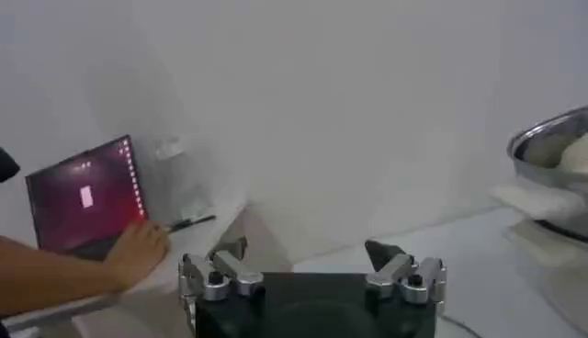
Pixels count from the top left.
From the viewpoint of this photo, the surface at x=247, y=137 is 74.0 cm away.
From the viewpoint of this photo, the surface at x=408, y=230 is 72.6 cm away.
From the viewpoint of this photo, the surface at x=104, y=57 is 76.0 cm away.
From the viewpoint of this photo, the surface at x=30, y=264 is 38.9 cm away.
